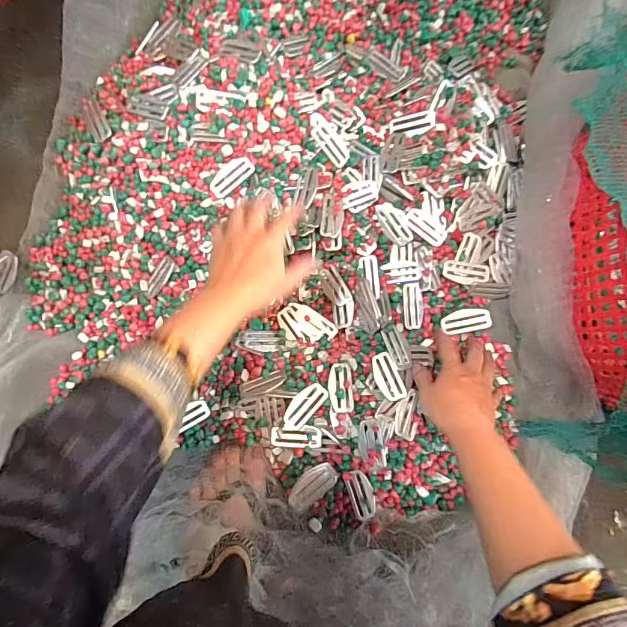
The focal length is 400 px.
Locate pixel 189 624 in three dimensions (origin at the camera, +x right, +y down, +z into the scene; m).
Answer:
(-0.065, 0.163, 0.209)

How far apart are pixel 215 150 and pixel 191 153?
31 mm

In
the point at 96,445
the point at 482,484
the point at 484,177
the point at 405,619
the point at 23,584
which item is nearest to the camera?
the point at 23,584

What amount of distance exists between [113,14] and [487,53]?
1.742 ft

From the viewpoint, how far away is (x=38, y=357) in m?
0.487

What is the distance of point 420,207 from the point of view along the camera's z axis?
54.3 cm

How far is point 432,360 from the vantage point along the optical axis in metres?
0.508

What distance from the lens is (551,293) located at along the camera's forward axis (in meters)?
0.486

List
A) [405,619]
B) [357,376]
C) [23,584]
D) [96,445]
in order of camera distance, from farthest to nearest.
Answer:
[357,376] > [405,619] > [96,445] > [23,584]

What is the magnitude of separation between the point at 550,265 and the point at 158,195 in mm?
488

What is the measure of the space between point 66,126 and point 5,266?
0.661ft

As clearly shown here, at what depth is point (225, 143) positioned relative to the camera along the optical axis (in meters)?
0.501

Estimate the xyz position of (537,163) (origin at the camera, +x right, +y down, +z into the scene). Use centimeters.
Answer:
(28.3, -18.9, 50.3)

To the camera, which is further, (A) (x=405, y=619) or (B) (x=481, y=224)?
(B) (x=481, y=224)

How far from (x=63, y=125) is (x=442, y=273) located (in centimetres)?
54.1

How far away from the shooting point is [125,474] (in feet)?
0.904

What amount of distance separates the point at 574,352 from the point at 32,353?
658 mm

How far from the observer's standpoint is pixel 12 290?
50.8 centimetres

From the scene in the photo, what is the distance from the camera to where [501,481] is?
34.2cm

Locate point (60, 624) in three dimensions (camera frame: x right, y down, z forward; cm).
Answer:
(-11.4, 14.1, 18.0)

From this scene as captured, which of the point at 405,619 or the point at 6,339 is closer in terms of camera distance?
the point at 405,619

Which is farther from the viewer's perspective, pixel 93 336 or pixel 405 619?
pixel 93 336

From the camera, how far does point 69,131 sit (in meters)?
0.527
